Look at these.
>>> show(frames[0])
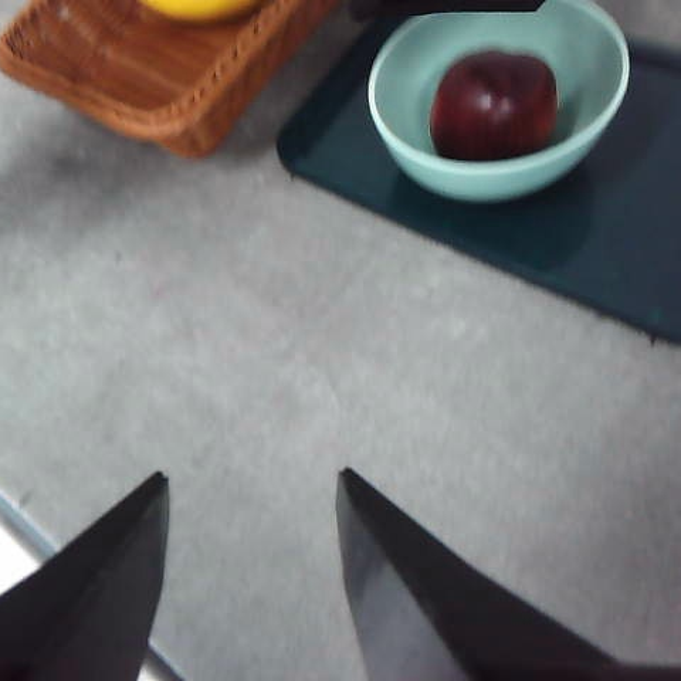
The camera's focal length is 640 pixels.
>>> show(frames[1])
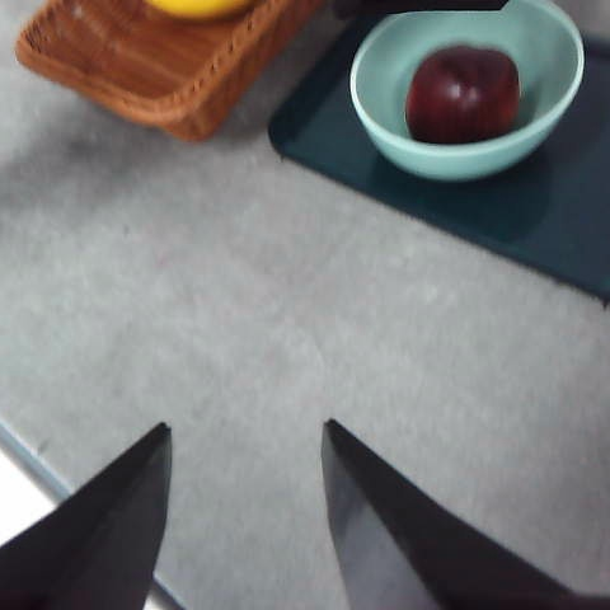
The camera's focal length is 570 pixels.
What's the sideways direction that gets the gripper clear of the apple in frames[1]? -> left
